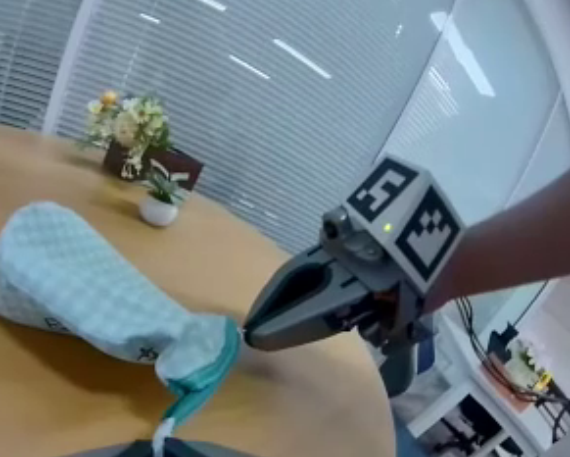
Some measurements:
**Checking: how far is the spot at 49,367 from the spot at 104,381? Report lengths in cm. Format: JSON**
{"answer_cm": 4}

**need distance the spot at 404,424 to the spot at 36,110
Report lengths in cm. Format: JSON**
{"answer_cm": 175}

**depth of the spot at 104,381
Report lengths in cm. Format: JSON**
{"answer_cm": 15}

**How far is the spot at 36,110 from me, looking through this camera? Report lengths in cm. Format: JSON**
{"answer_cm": 66}

